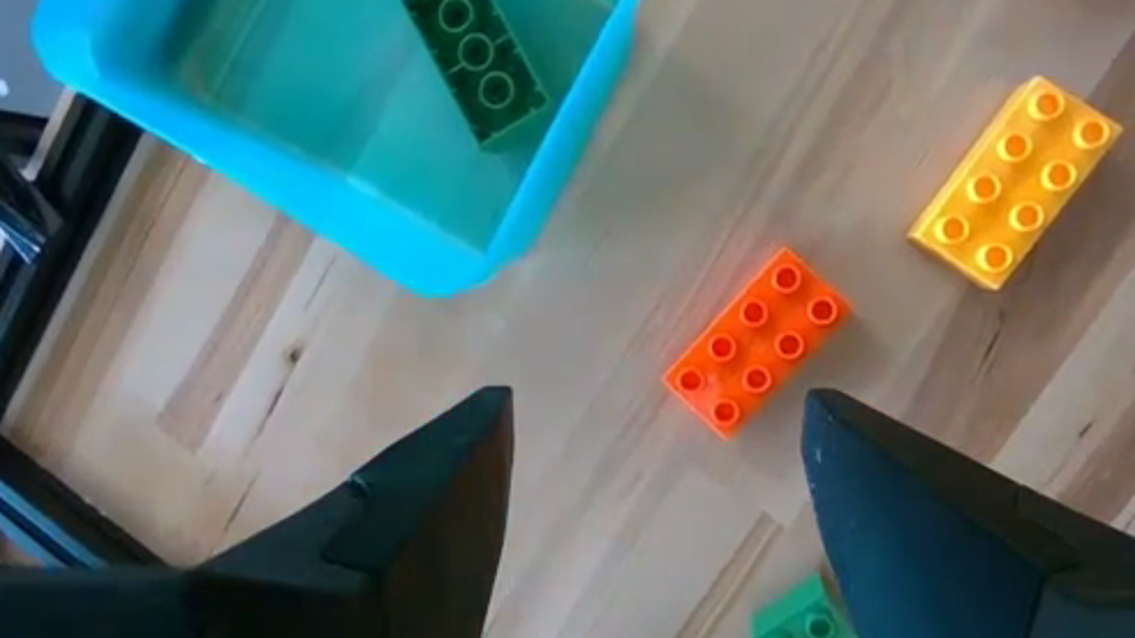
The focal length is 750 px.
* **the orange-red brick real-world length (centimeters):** 6.4
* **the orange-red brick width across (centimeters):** 3.3
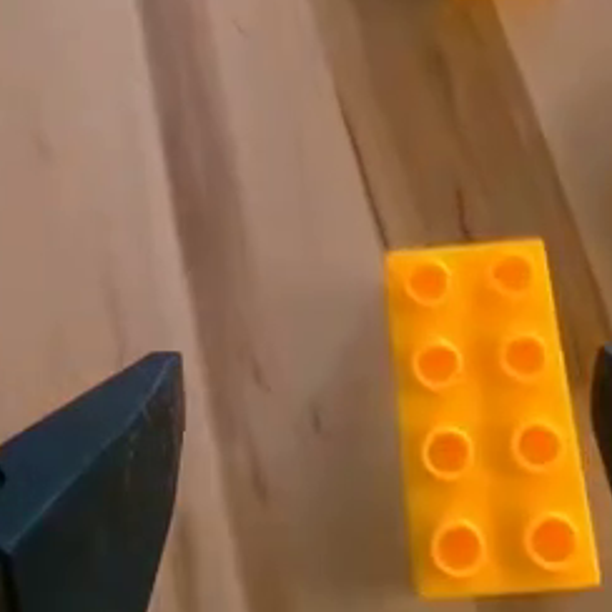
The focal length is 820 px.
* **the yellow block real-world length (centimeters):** 6.3
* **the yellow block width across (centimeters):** 3.1
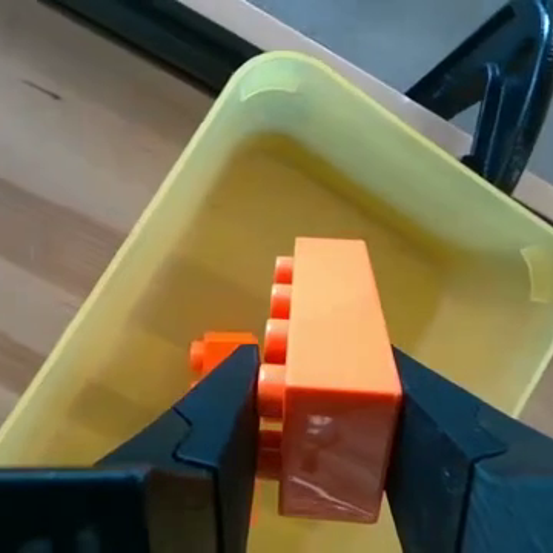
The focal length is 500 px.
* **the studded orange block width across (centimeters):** 2.4
